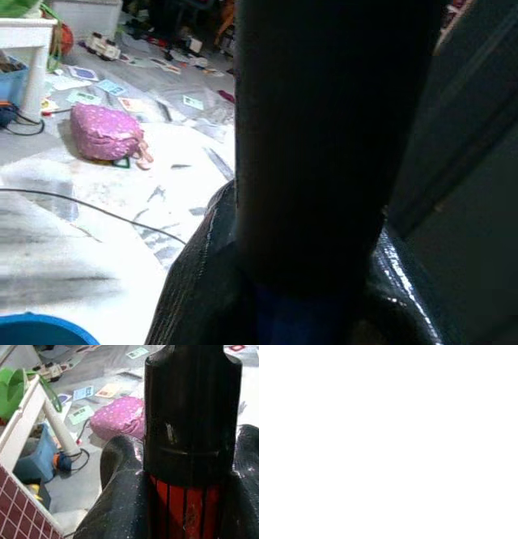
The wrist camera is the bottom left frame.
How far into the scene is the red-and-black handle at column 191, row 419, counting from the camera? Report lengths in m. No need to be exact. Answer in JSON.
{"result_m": 0.07}
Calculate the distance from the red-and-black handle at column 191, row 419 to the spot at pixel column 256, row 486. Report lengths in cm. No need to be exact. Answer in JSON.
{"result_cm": 2}
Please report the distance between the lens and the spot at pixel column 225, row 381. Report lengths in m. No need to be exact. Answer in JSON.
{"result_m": 0.06}
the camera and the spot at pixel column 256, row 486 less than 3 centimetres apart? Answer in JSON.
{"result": false}
